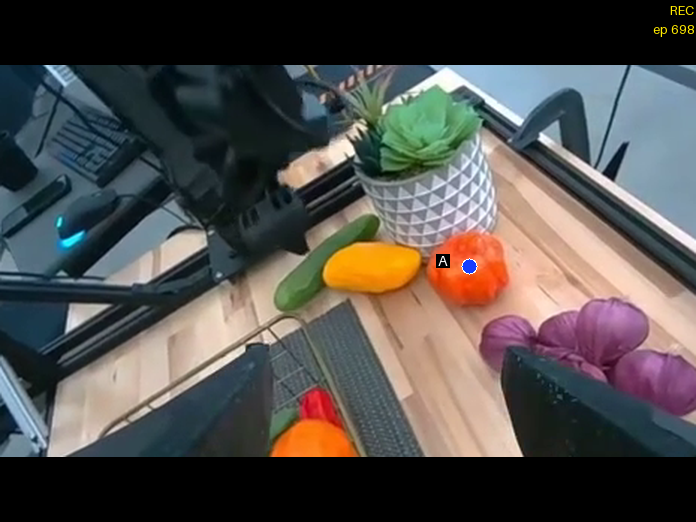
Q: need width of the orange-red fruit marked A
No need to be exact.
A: 3 inches
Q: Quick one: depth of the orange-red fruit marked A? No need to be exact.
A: 18 inches
